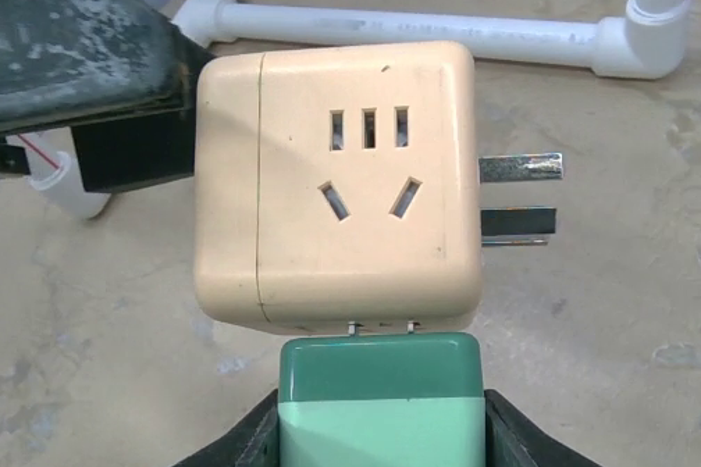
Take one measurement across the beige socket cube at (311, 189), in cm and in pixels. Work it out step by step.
Actual size ≈ 5.4 cm
Edge pixels: (197, 192), (478, 185)
Size in the image = √((478 − 197)² + (192 − 185)²) = 281 px
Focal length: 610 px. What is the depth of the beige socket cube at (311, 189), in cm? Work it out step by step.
Depth = focal length × actual size ÷ size in the image = 610 × 5.4 ÷ 281 = 11.7 cm
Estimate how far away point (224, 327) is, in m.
0.38
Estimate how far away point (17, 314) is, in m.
0.43
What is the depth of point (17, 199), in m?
0.50
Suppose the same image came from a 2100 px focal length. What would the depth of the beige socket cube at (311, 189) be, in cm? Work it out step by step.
Depth = focal length × actual size ÷ size in the image = 2100 × 5.4 ÷ 281 = 40.4 cm
